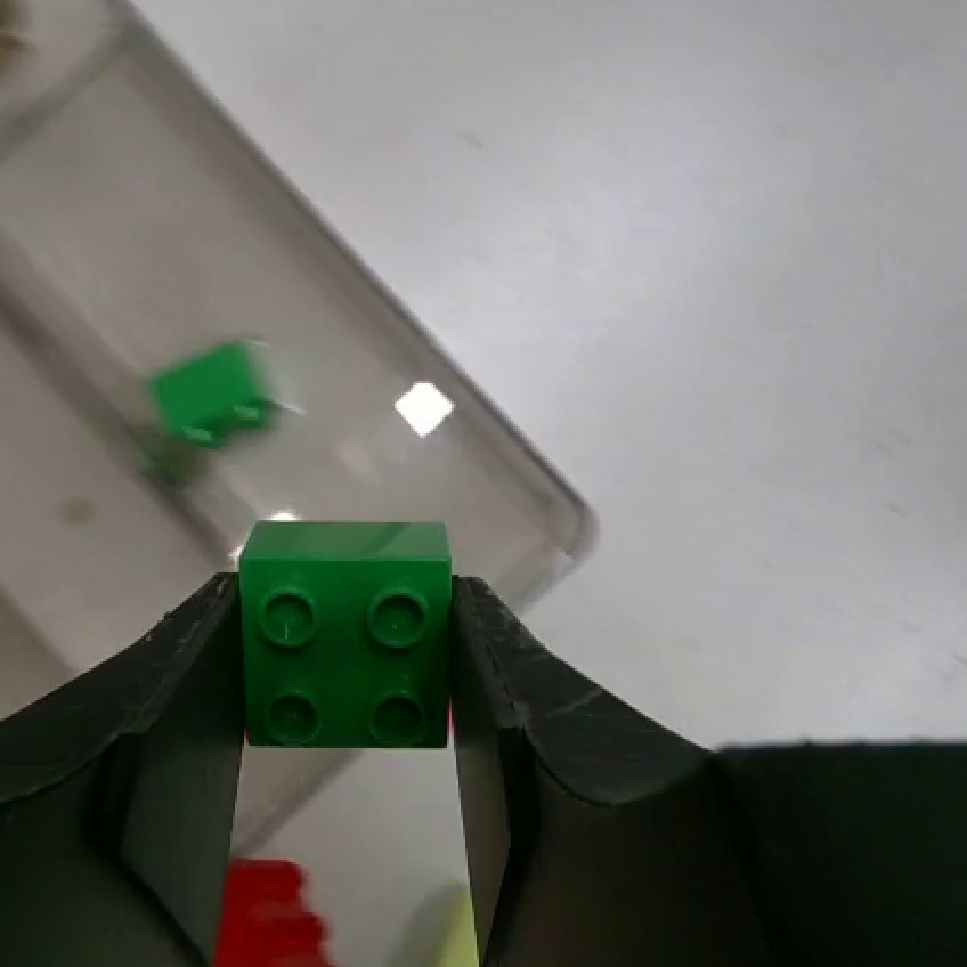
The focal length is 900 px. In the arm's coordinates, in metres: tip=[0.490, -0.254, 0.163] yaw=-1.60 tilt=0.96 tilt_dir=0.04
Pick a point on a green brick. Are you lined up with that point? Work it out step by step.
Green brick: at (345, 598)
Spot straight below the gripper: (345, 593)
Gap right in the picture: about 0.004 m
Gap up in the picture: about 0.000 m
Picture right, in the arm's axes = (cos(yaw), sin(yaw)) = (cos(-1.60), sin(-1.60)) = (-0.029, -1.000)
Picture up, in the arm's axes = (-sin(yaw), cos(yaw)) = (1.000, -0.029)
Move = gap right * picture right + gap up * picture up = 0.004 * (-0.029, -1.000) + 0.000 * (1.000, -0.029) = (0.000, -0.004) m
Target = tip + move = (0.490, -0.254) + (0.000, -0.004) = (0.490, -0.258) m
Length of the move = sqrt(0.000^2 + (-0.004)^2) = 0.004 m
Lined up (within 0.02 m)? 0.004 < 0.02, so yes
